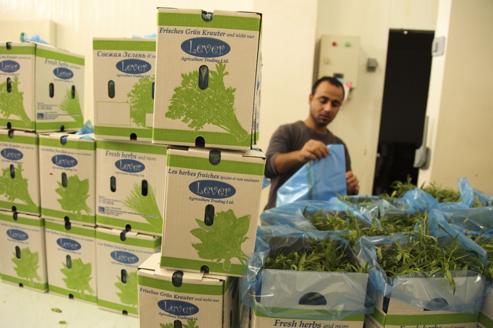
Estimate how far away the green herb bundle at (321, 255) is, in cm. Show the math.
Edges: (264, 262), (367, 266)
Real span ≈ 29.6 cm
Span in the image = √((367 - 264)² + (266 - 262)²) = 103 px
Focal length ≈ 340 px
Distance from the camera = focal length × real span / span in the image = 340 × 29.6 / 103 = 97.7 cm
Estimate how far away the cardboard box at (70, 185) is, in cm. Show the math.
Edges: (71, 133), (71, 222)
Real span ≈ 34.3 cm
Span in the image = 222 - 133 = 89 px
Distance from the camera = focal length × real span / span in the image = 340 × 34.3 / 89 = 131.0 cm
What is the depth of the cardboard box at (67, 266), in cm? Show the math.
Edges: (68, 221), (70, 297)
Real span ≈ 30.7 cm
Span in the image = √((70 - 68)² + (297 - 221)²) = 76 px
Distance from the camera = focal length × real span / span in the image = 340 × 30.7 / 76 = 137.3 cm
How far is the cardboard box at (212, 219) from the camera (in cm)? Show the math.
Edges: (212, 149), (212, 273)
Real span ≈ 34.6 cm
Span in the image = 273 - 149 = 124 px
Distance from the camera = focal length × real span / span in the image = 340 × 34.6 / 124 = 94.9 cm
